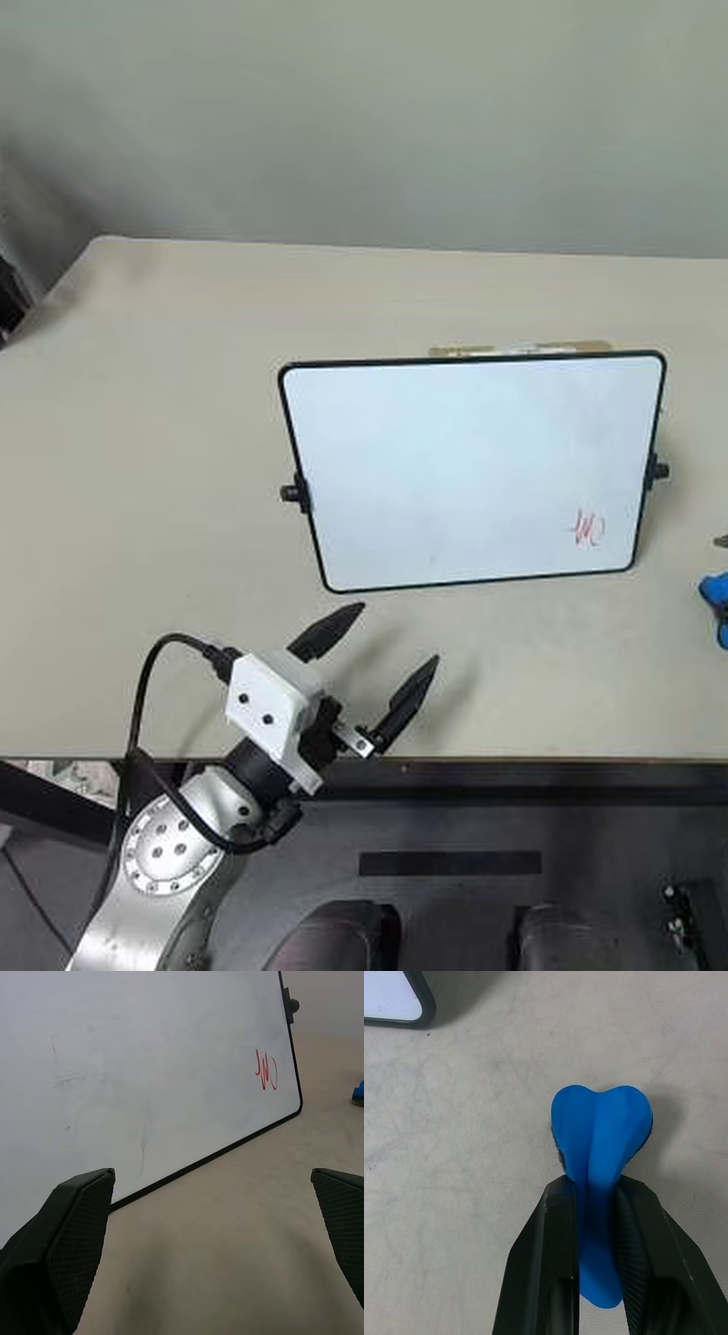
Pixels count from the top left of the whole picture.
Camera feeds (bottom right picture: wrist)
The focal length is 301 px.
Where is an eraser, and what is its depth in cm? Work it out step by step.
Position in the image: (601, 1134)
Endpoints: (601, 1092), (601, 1307)
Span in the image = 1307 - 1092 = 215 px
Actual span: about 6.7 cm
Distance from the camera = focal length * actual span / span in the image = 301 * 6.7 / 215 = 9.4 cm
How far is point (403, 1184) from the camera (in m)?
0.123
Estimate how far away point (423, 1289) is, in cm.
11.8
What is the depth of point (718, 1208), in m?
0.106
